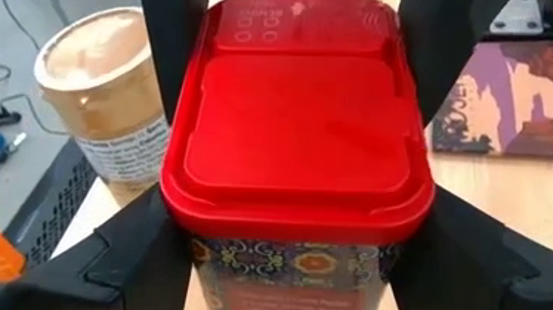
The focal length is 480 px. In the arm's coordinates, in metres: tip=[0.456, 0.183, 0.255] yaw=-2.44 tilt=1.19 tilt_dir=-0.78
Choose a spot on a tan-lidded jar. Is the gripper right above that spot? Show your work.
Tan-lidded jar: pixel (105, 89)
Going straight down, the gripper lands at: (289, 191)
Error right in the image ~ -0.113 m
Error up in the image ~ 0.150 m
Image right, in the arm's axes = (cos(yaw), sin(yaw)) = (cos(-2.44), sin(-2.44)) = (-0.764, -0.645)
Image up, in the arm's axes = (-sin(yaw), cos(yaw)) = (0.645, -0.764)
Move = error right * image right + error up * image up = -0.113 * (-0.764, -0.645) + 0.150 * (0.645, -0.764) = (0.183, -0.042) m
New position = tip + move = (0.456, 0.183) + (0.183, -0.042) = (0.639, 0.141) m
Distance to move = sqrt(0.183**2 + (-0.042)**2) = 0.188 m
Lined up (within 0.02 m)? 0.188 >= 0.02, so no
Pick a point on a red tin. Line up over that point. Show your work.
Red tin: pixel (296, 155)
Going straight down, the gripper lands at: (289, 191)
Error right in the image ~ 0.005 m
Error up in the image ~ -0.015 m (measured in the arm's xy plane; from this camera angle, the point appears above the landing spot)
Image right, in the arm's axes = (cos(yaw), sin(yaw)) = (cos(-2.44), sin(-2.44)) = (-0.764, -0.645)
Image up, in the arm's axes = (-sin(yaw), cos(yaw)) = (0.645, -0.764)
Move = error right * image right + error up * image up = 0.005 * (-0.764, -0.645) + (-0.015) * (0.645, -0.764) = (-0.013, 0.008) m
New position = tip + move = (0.456, 0.183) + (-0.013, 0.008) = (0.443, 0.191) m
Distance to move = sqrt((-0.013)**2 + 0.008**2) = 0.015 m
Already lined up (within 0.02 m)? 0.015 < 0.02, so yes
